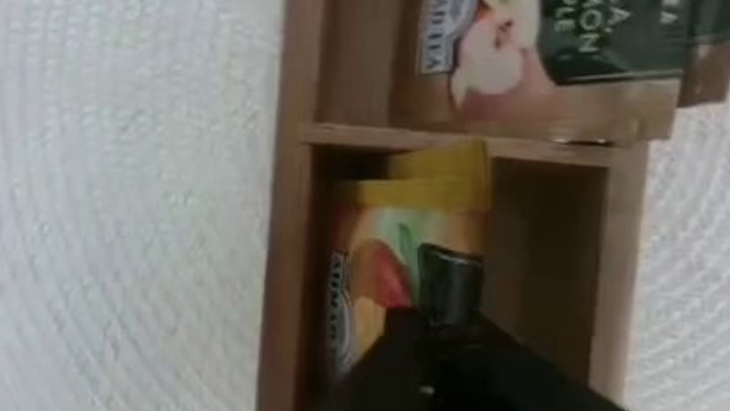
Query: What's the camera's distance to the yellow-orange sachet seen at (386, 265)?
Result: Around 11.4 cm.
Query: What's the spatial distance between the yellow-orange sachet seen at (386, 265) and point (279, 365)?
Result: Around 3.2 cm.
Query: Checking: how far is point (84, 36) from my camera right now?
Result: Around 16.9 cm.
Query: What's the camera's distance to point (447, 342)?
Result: Around 9.3 cm.
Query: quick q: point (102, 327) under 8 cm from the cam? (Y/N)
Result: N.
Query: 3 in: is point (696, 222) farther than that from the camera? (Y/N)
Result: Y.
